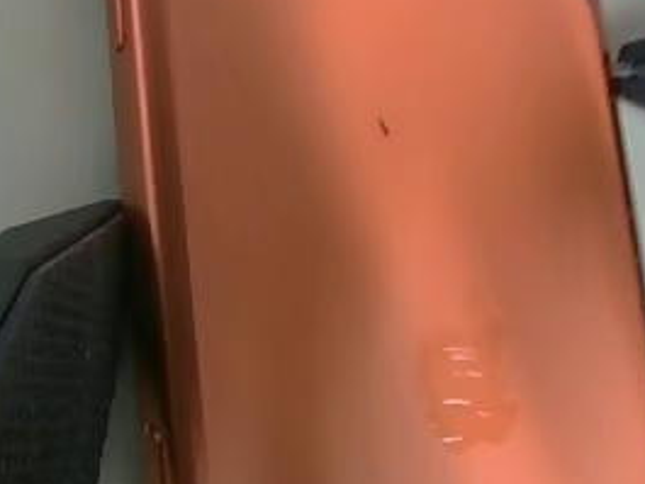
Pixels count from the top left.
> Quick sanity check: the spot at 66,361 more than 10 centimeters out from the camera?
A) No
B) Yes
A) No
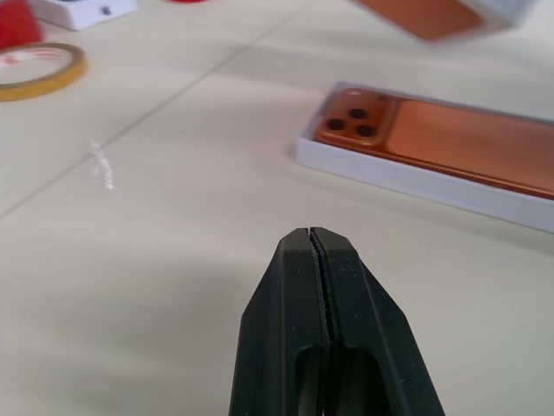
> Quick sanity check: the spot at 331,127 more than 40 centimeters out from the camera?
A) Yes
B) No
B) No
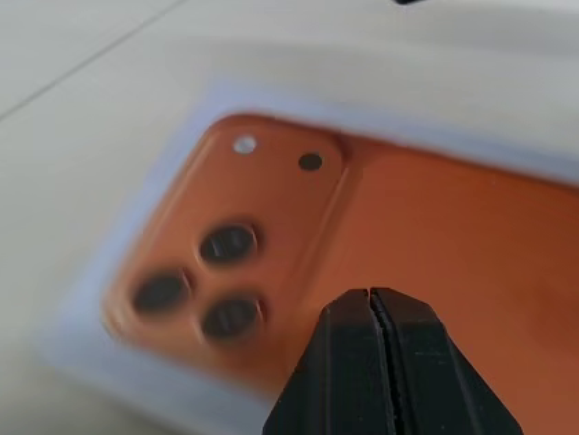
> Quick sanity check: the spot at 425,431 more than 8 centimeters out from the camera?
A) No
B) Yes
A) No
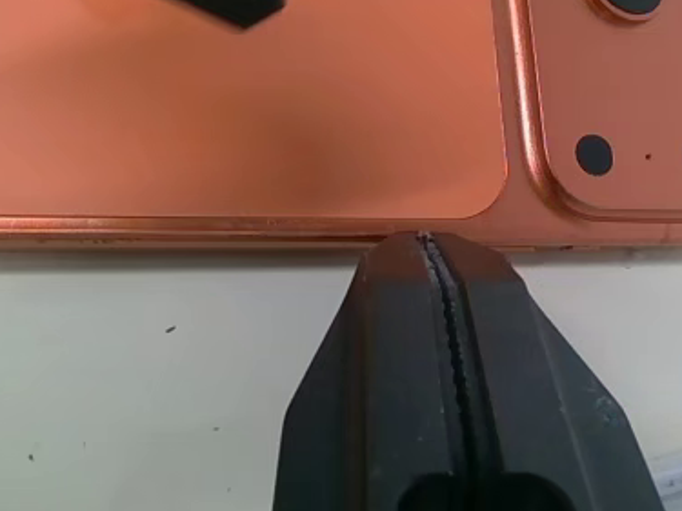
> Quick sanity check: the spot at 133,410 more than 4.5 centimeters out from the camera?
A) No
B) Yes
B) Yes
